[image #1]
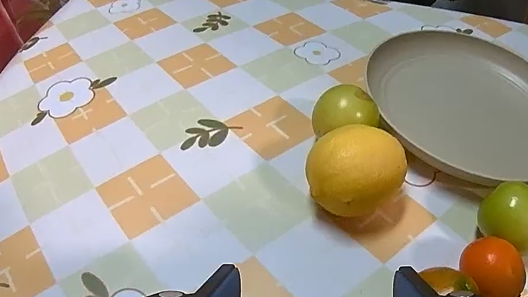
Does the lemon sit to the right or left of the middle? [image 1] right
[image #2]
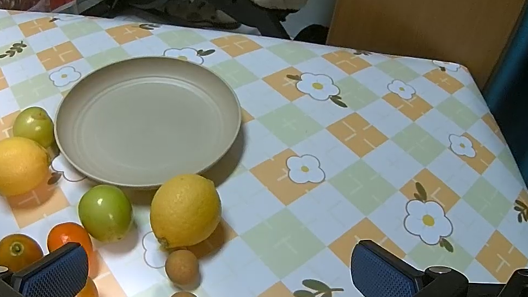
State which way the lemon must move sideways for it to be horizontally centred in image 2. right
